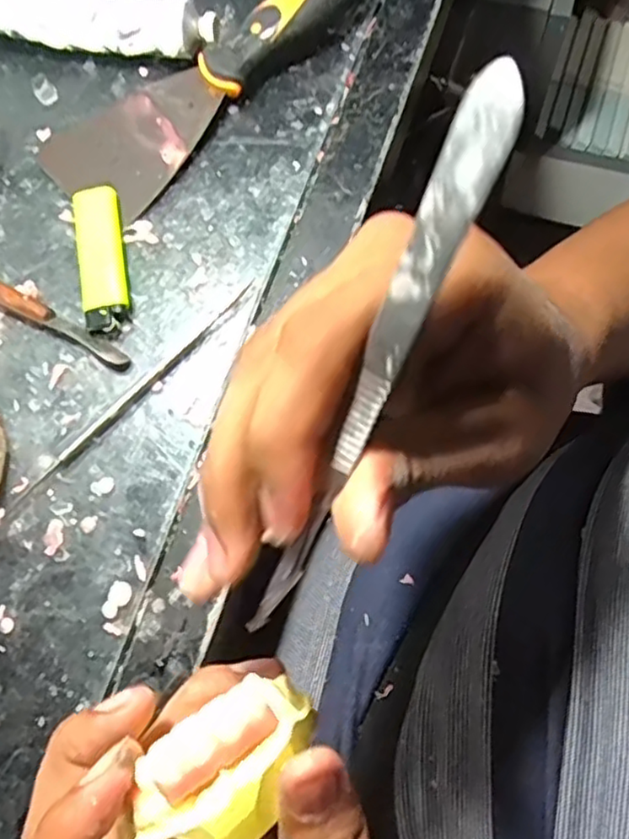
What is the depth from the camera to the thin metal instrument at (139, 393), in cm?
31.9
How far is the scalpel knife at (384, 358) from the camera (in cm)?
15.3
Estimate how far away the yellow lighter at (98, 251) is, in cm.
33.4
